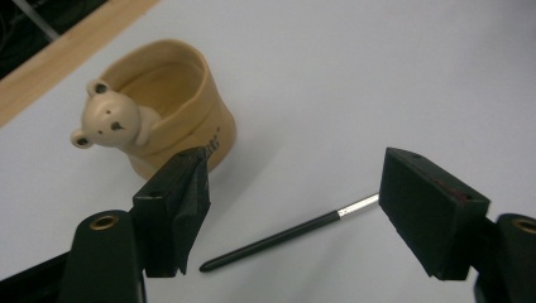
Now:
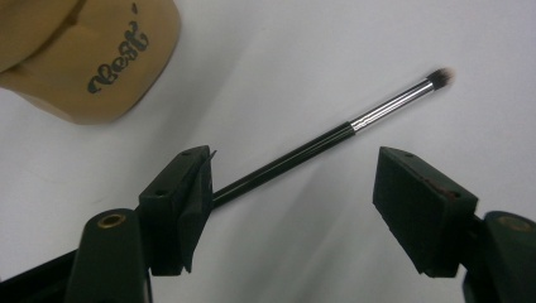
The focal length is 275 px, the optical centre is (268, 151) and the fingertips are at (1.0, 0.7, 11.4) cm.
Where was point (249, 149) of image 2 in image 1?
[267, 220]
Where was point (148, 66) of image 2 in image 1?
[214, 159]
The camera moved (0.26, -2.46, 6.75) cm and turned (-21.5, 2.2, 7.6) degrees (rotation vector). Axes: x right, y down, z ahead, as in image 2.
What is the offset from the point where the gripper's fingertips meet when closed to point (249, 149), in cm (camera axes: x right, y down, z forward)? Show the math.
Same point in image 1: (267, 220)
Lens distortion: small
Corrected for the turn = (267, 220) rotated by (21.5, -2.2, -7.6) degrees = (259, 116)
Parallax in y = 116 - 149 = -33 px
Pixels from centre = 116 - 151 = -35 px
Depth = (focal length * move down - pixels from centre * move ahead) / parallax = (275 * (-2.46) - (-35) * 6.75) / (-33) = (-676.5 - (-236.25)) / (-33) = -440.25 / (-33) = 13.3 cm
Right of the camera = (x - centre x) * depth / focal length = (249 - 268) * 13.3 / 275 = -0.9 cm
Down from the camera = (y - centre y) * depth / focal length = (149 - 151) * 13.3 / 275 = -0.1 cm
Offset = (right, down, depth) - fingertips = (-0.9, -0.1, 13.3) - (1.0, 0.7, 11.4) = (-1.9, -0.8, 1.9) cm
If I closed now, would that point be between the fingertips? no
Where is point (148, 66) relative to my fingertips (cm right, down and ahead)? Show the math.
Same point in image 1: (214, 159)
Lens distortion: small
Corrected for the turn = (214, 159) rotated by (21.5, -2.2, -7.6) degrees = (194, 60)
Parallax in x = 194 - 148 = 46 px
Pixels from centre = 194 - 268 = -74 px
Depth = (focal length * move right - pixels from centre * move ahead) / parallax = (275 * 0.26 - (-74) * 6.75) / 46 = (71.5 - (-499.5)) / 46 = 571 / 46 = 12.4 cm
Right of the camera = (x - centre x) * depth / focal length = (148 - 268) * 12.4 / 275 = -5.4 cm
Down from the camera = (y - centre y) * depth / focal length = (66 - 151) * 12.4 / 275 = -3.8 cm
Offset = (right, down, depth) - fingertips = (-5.4, -3.8, 12.4) - (1.0, 0.7, 11.4) = (-6.4, -4.5, 1.0) cm
If I closed now, would that point be between the fingertips? no
